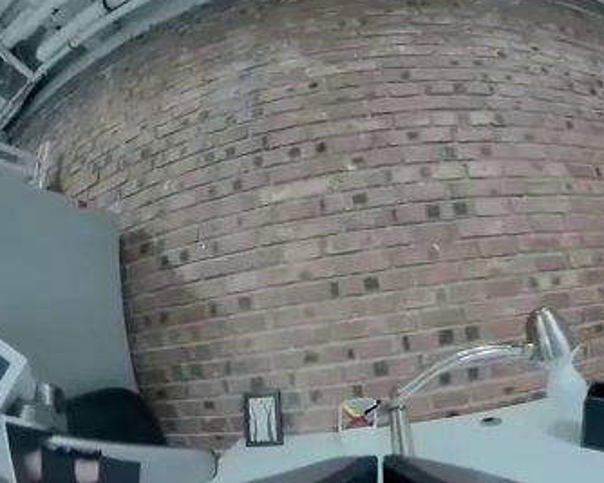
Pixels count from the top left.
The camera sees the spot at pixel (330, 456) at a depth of 50.6 cm.
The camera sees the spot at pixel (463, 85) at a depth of 77.6 cm.
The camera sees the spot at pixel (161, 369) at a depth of 81.7 cm.
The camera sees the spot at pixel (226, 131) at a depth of 92.8 cm.
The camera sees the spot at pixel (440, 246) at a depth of 68.0 cm.
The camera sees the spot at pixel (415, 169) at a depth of 74.7 cm.
